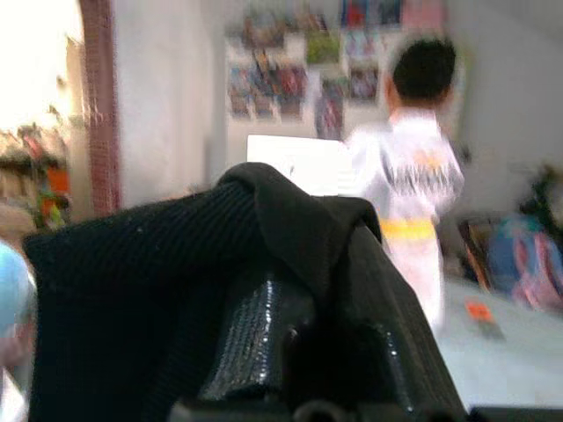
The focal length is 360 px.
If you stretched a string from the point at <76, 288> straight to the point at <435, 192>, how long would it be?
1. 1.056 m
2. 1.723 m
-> 1
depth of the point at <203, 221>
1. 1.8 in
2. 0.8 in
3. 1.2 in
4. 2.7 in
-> 4
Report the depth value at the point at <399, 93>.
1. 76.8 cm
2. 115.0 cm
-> 2
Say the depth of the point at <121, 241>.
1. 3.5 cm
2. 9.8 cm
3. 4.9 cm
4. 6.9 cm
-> 4
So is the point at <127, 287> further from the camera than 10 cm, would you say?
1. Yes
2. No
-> 2
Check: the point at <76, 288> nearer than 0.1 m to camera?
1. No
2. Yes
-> 2
